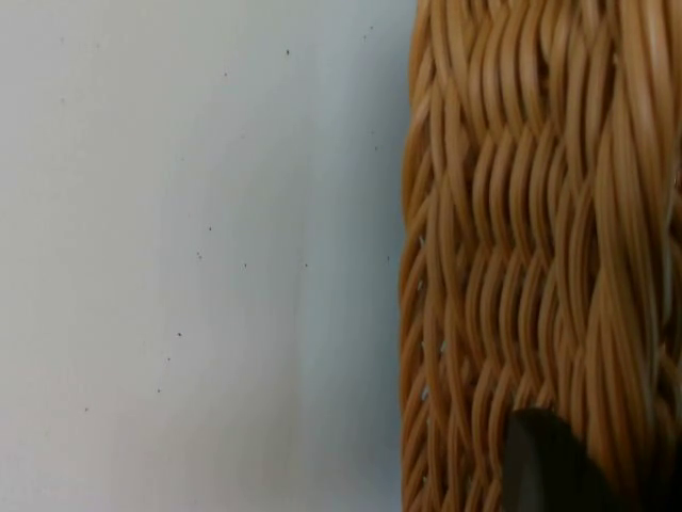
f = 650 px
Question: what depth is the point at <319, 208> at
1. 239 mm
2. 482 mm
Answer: 1. 239 mm

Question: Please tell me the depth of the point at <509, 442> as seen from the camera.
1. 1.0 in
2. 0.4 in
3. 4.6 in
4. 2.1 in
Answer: 3. 4.6 in

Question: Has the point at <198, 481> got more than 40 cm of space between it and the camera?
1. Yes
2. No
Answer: 2. No

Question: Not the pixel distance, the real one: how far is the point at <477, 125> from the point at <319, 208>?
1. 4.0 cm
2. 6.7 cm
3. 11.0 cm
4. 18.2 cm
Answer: 3. 11.0 cm

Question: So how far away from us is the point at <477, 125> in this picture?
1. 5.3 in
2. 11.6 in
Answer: 1. 5.3 in

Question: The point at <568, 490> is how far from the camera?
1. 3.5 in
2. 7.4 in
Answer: 1. 3.5 in

